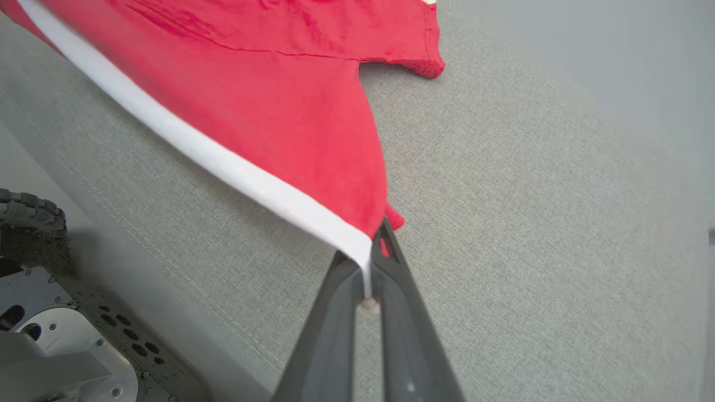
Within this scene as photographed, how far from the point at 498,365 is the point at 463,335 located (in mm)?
34

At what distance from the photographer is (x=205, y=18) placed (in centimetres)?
24.5

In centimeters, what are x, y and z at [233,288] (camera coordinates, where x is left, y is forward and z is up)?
(9.1, 20.4, -6.5)

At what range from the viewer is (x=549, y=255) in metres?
0.244

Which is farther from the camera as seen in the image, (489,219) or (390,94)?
(390,94)

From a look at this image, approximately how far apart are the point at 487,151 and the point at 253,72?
0.225m

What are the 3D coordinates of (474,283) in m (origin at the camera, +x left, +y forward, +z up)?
(-0.095, 0.222, -0.066)

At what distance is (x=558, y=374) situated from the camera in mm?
211

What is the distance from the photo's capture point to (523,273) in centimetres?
23.3

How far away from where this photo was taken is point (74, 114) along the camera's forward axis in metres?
0.225

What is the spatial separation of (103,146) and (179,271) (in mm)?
124

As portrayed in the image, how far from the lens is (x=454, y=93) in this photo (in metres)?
0.289

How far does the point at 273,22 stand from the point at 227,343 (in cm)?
27.8

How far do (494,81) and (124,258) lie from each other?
39.4cm

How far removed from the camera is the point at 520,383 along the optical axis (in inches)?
8.03

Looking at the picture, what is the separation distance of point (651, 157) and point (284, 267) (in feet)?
1.522

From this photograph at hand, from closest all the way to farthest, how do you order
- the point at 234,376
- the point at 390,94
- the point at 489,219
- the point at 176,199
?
the point at 234,376
the point at 176,199
the point at 489,219
the point at 390,94

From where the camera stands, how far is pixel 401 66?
28.9 centimetres

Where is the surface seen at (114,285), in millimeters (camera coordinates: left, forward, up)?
(181, 201, -62)

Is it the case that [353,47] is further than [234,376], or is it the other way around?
[353,47]

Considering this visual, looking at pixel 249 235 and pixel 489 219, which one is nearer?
pixel 249 235

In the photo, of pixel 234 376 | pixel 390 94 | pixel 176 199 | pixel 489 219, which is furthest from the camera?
pixel 390 94

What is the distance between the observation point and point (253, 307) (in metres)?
0.202
